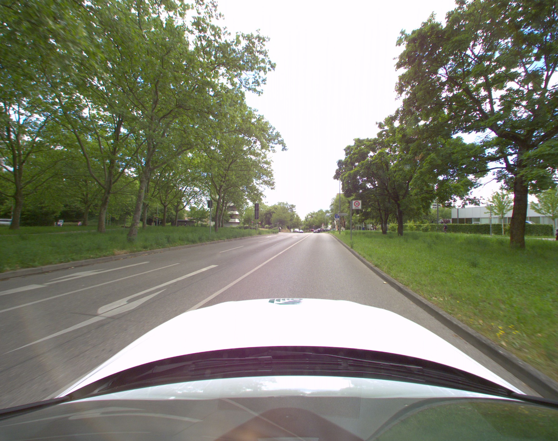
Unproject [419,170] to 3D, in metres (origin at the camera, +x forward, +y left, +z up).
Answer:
(9.38, -6.13, 2.15)

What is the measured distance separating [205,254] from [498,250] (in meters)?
12.5

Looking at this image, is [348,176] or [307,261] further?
[348,176]

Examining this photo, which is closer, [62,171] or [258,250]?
[258,250]

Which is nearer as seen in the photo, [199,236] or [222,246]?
[222,246]

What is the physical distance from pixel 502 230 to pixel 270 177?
103 feet

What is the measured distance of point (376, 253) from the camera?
857 centimetres

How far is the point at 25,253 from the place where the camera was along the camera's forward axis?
7.11 m

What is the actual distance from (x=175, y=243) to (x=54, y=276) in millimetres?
6477

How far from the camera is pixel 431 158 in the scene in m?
8.60

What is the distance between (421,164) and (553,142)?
4.07m

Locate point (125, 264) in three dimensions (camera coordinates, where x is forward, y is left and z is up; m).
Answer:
(7.42, 5.60, -1.60)

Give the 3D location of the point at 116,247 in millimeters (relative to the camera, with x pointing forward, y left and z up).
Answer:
(9408, 7503, -1233)

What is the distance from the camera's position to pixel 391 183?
18.8 metres

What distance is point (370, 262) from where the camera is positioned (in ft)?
23.6

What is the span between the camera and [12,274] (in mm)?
5681

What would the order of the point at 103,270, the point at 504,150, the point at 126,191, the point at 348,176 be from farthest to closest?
the point at 126,191, the point at 348,176, the point at 504,150, the point at 103,270

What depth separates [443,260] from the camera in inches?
264

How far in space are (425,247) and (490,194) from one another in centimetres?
325

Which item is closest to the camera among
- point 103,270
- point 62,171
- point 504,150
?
point 103,270

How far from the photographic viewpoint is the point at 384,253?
27.8 feet

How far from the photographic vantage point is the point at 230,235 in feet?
60.9

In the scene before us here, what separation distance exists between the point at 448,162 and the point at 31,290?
48.2 ft
